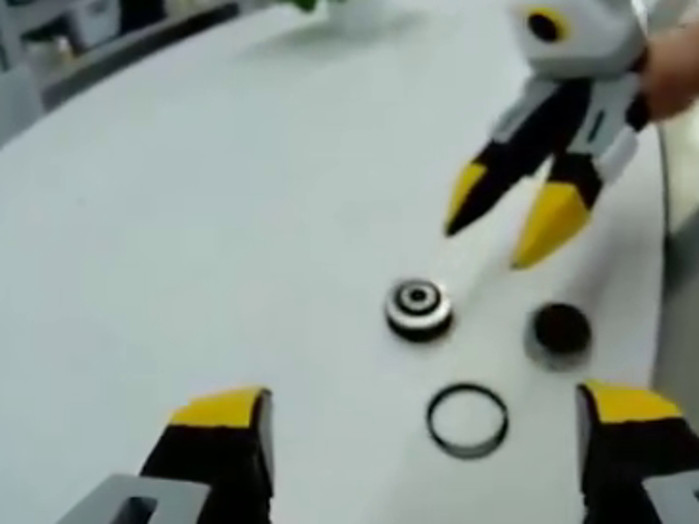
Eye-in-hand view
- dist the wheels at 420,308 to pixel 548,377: 9.0 centimetres.
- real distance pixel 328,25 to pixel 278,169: 61.9 centimetres.
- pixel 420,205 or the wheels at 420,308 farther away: Pixel 420,205.
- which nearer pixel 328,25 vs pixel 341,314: Pixel 341,314.
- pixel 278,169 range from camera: 41.4 centimetres.
